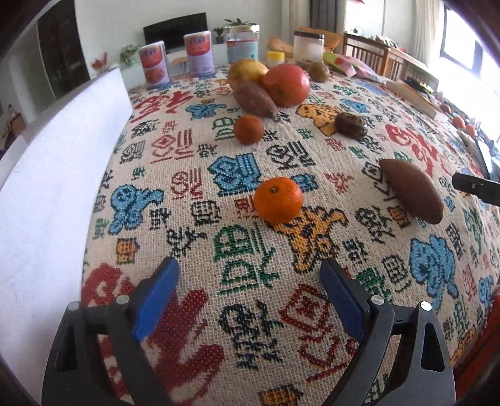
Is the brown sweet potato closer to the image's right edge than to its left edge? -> yes
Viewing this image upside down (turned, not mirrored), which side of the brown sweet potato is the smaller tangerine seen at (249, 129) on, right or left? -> right
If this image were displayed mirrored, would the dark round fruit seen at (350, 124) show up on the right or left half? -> left
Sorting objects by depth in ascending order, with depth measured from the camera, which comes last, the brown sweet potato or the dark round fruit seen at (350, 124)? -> the dark round fruit
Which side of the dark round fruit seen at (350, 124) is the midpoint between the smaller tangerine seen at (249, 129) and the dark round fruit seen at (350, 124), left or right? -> left
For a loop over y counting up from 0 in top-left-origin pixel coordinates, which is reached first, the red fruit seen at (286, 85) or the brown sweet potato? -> the red fruit
